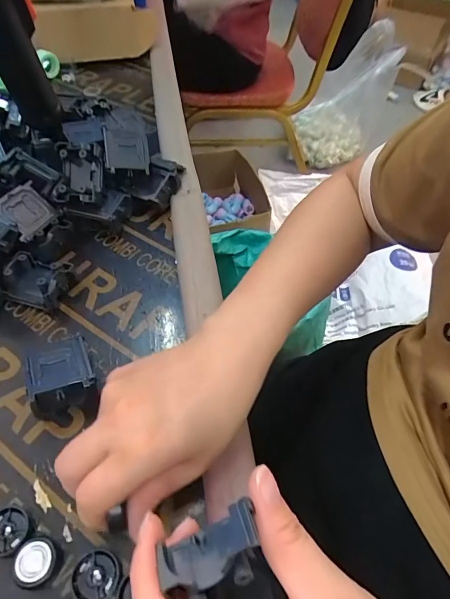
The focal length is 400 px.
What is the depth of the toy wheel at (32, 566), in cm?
21.4
